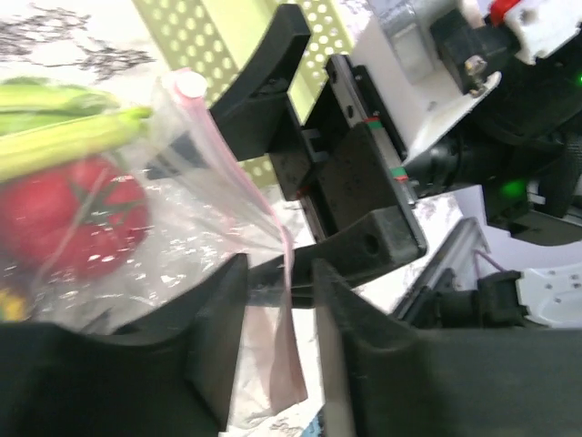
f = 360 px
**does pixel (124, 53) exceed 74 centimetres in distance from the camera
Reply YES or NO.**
NO

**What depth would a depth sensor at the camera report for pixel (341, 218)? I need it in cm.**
Depth: 17.5 centimetres.

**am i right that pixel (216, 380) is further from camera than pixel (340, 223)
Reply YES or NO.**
NO

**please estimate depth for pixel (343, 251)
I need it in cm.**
The camera is 14.6 centimetres from pixel (343, 251).

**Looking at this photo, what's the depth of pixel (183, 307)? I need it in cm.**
Approximately 9.0 centimetres.

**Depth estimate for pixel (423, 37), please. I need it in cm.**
The depth is 10.6 centimetres.

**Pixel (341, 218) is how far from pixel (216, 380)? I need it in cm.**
Best guess: 10.0 centimetres.

